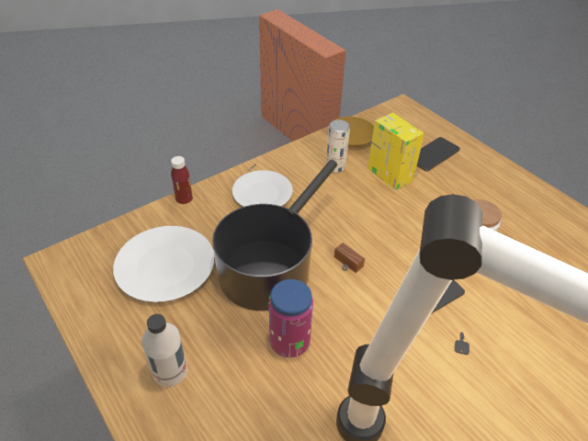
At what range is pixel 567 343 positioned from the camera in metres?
1.03

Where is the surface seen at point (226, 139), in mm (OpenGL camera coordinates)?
(-387, 466, -3024)

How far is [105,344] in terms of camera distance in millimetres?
1010

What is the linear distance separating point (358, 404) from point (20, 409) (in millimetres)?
1548

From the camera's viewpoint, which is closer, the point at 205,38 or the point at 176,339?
the point at 176,339

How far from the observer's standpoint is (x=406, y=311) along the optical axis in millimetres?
633

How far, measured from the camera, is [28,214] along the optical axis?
2560mm

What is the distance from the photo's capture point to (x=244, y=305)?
1.07 meters

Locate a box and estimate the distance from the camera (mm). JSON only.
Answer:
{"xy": [394, 150], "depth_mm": 1281}

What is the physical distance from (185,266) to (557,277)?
79.2cm

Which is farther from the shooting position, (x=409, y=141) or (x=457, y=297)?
(x=409, y=141)

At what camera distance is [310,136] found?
149.8 cm

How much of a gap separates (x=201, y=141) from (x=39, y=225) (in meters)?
0.97

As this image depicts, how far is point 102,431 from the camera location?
1.82 meters

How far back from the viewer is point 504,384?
97.0 cm

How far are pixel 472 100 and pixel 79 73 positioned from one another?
2.58 metres

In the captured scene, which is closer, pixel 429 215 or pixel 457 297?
pixel 429 215

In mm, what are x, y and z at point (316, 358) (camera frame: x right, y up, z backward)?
(43, -262, -999)
